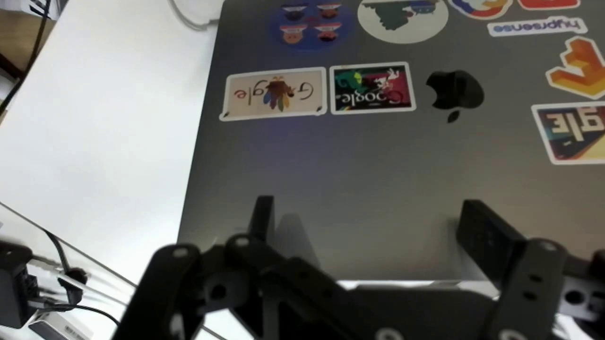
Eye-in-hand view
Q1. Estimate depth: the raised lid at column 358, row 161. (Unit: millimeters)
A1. Its depth is about 187 millimeters.

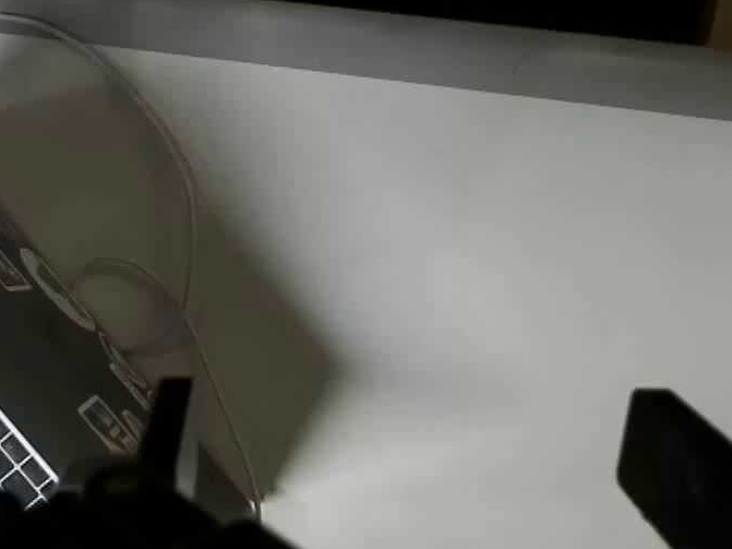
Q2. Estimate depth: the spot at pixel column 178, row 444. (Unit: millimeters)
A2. Its depth is about 123 millimeters.

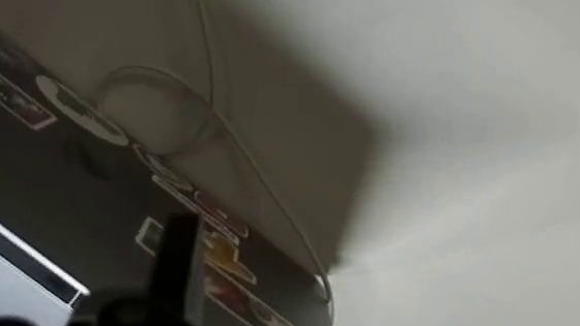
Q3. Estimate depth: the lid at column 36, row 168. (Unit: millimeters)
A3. Its depth is about 309 millimeters.

